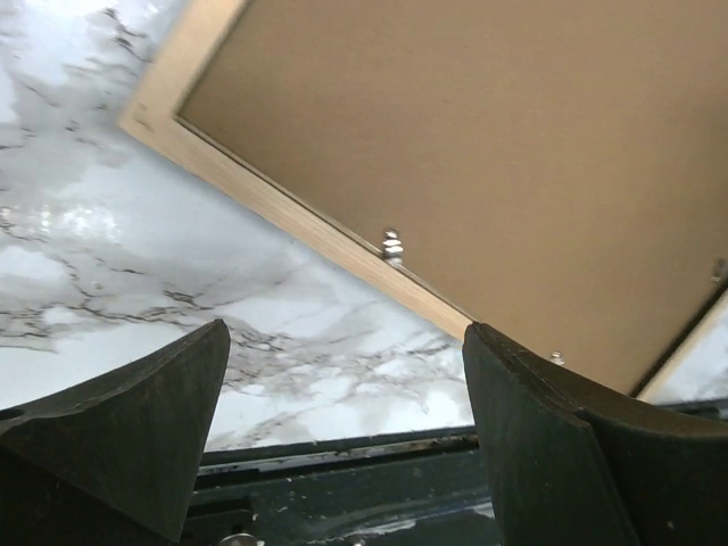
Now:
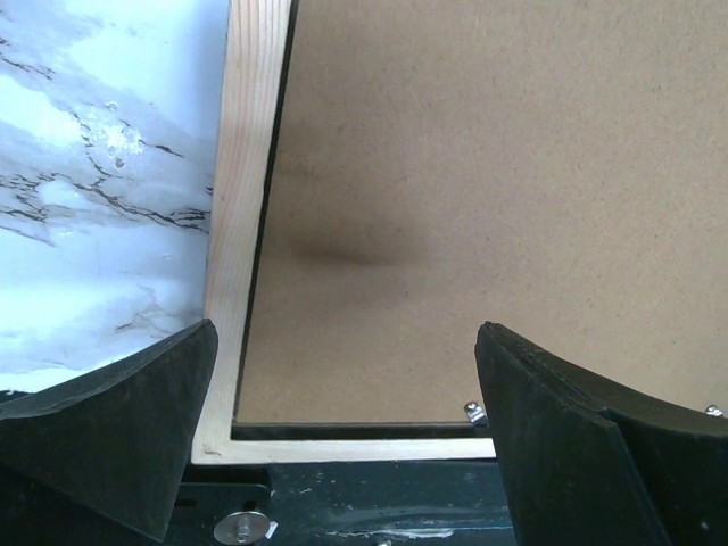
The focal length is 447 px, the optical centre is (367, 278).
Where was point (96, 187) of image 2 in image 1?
[83, 306]
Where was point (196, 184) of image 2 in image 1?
[156, 290]
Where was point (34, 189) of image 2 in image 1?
[39, 316]
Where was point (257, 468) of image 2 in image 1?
[237, 497]
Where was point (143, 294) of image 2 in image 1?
hidden
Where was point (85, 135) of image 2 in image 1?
[72, 273]
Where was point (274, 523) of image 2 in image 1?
[261, 542]
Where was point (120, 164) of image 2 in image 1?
[99, 287]
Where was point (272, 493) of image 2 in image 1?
[255, 516]
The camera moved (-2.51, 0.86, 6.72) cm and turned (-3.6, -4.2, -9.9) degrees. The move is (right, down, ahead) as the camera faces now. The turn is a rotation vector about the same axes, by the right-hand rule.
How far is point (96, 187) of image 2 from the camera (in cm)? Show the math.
In image 1: (83, 306)
Lens distortion: small
Without the rotation = (83, 306) rotated by (3.6, 4.2, 9.9) degrees = (128, 233)
Shift in y = 233 - 187 = 46 px
Pixels from centre = 233 - 278 = -45 px
Depth = (focal length * move down - pixels from centre * move ahead) / shift = (447 * 0.86 - (-45) * 6.72) / 46 = (384.42 - (-302.4)) / 46 = 686.82 / 46 = 14.9 cm
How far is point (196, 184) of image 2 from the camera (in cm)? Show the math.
In image 1: (156, 290)
Lens distortion: small
Without the rotation = (156, 290) rotated by (3.6, 4.2, 9.9) degrees = (198, 229)
Shift in y = 229 - 184 = 45 px
Pixels from centre = 229 - 278 = -49 px
Depth = (focal length * move down - pixels from centre * move ahead) / shift = (447 * 0.86 - (-49) * 6.72) / 45 = (384.42 - (-329.28)) / 45 = 713.7 / 45 = 15.9 cm
